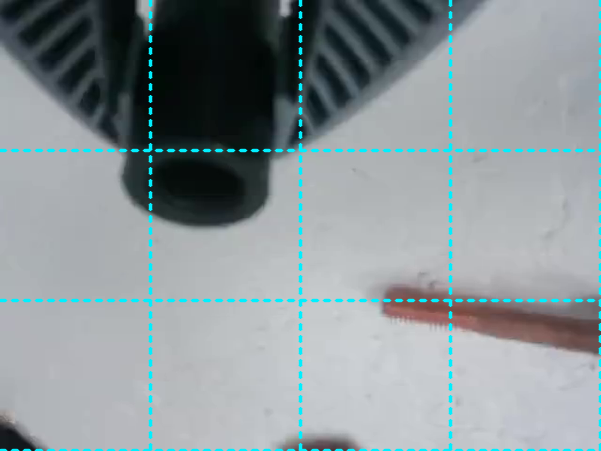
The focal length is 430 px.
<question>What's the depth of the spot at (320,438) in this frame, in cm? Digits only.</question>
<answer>20.4</answer>
